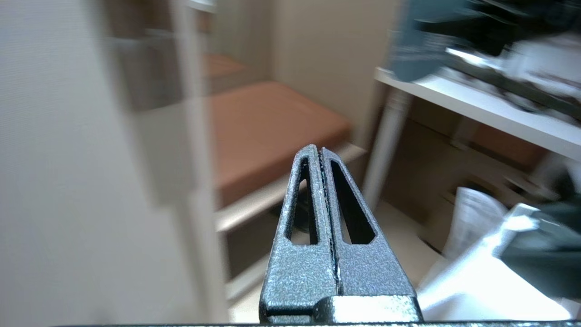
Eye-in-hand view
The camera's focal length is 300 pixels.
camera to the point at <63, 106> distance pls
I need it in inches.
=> 12.0 in
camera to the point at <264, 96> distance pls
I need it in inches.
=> 44.4 in
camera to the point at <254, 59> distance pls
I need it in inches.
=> 45.2 in
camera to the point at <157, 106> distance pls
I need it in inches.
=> 14.7 in
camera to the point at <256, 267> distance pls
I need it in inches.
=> 42.0 in
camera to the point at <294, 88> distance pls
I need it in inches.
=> 49.3 in
